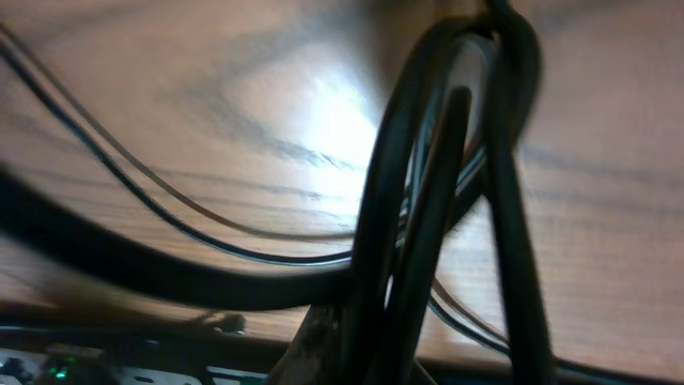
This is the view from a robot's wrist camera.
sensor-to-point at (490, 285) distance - 16 centimeters
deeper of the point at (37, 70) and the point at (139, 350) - the point at (139, 350)
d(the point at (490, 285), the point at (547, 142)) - 7 centimeters
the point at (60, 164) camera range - 18 centimeters
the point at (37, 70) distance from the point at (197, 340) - 18 centimeters
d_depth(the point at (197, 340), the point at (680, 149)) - 12 centimeters
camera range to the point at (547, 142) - 12 centimeters
